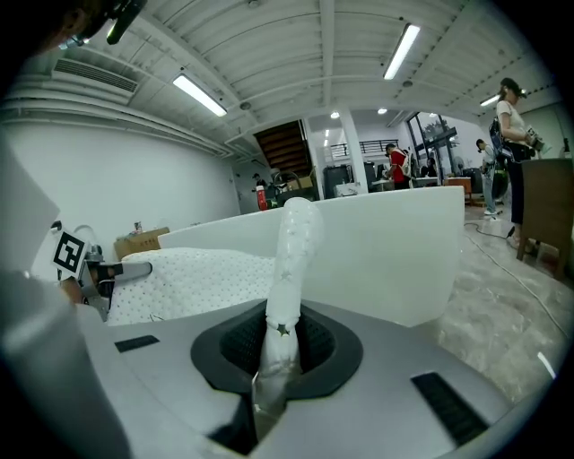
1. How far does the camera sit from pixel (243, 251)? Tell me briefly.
Approximately 0.46m.
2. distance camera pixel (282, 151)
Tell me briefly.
Somewhere near 3.74m.
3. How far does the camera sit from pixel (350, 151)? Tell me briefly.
Around 2.49m.
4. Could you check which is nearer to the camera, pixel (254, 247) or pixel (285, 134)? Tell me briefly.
Pixel (254, 247) is closest.
